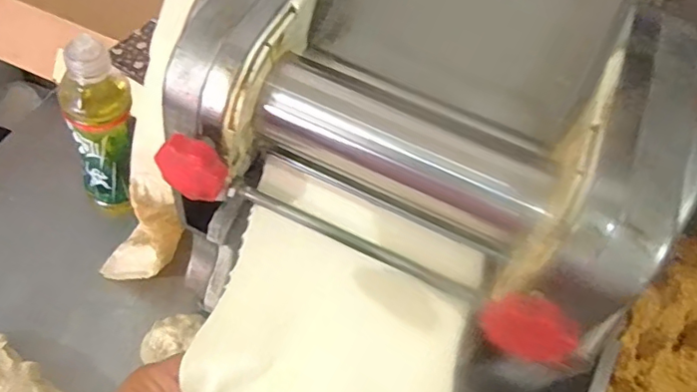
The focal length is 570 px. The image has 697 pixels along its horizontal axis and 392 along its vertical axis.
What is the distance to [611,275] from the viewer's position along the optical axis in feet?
1.036

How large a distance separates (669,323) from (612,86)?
0.265 meters

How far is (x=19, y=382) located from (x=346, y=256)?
318 millimetres

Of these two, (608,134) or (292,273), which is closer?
(608,134)

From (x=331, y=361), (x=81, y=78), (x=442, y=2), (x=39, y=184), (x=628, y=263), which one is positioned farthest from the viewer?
(x=39, y=184)

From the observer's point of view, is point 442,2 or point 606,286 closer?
point 606,286

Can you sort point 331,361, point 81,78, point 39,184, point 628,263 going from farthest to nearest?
point 39,184
point 81,78
point 331,361
point 628,263

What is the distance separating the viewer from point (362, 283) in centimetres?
39.7

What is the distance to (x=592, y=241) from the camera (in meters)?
0.311

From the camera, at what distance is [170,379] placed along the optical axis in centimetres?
34.4

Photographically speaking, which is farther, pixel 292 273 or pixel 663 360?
pixel 663 360

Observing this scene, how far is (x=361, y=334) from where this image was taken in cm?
38.3

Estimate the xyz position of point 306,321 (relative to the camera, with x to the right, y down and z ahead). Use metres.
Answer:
(-0.030, 0.085, 0.379)

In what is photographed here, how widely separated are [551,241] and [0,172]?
0.627 m

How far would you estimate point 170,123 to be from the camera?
1.169 ft

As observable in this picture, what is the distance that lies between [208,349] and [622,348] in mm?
357

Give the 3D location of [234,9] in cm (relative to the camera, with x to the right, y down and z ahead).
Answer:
(-7.1, -11.2, 34.4)

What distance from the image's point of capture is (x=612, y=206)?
31.3 centimetres

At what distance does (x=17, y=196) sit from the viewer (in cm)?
63.3

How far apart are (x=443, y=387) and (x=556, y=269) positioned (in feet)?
0.357

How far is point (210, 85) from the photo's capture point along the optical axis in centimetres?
32.9

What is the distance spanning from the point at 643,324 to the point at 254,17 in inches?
16.38

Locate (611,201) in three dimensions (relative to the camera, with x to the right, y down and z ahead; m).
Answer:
(0.128, 0.004, 0.314)
